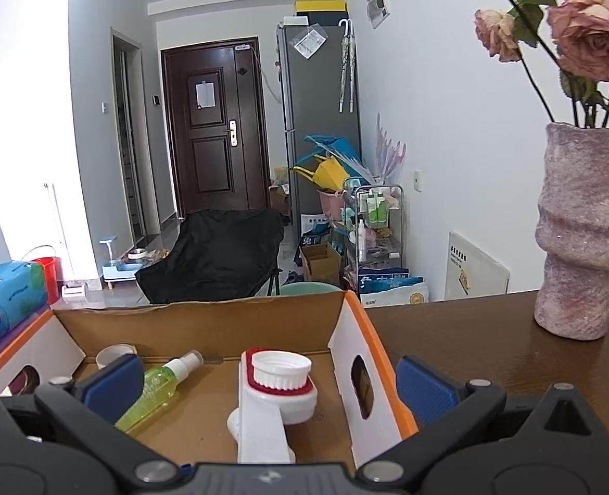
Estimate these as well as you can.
The real-world distance between the red-and-white capped container at (278, 385) and the vase at (585, 234) is approximately 34cm.
Looking through the camera, the vase at (585, 234) is about 33cm away.
The camera's distance to the green spray bottle at (156, 393) comes out to 30cm.
The vector from the green spray bottle at (156, 393) to the surface at (378, 183) has a length of 201cm.
The image puts the red-and-white capped container at (278, 385) at a depth of 24cm.
Seen from the camera, the surface at (394, 285) lies at a depth of 170cm.
The distance between the lens and the surface at (94, 173) is 256cm.
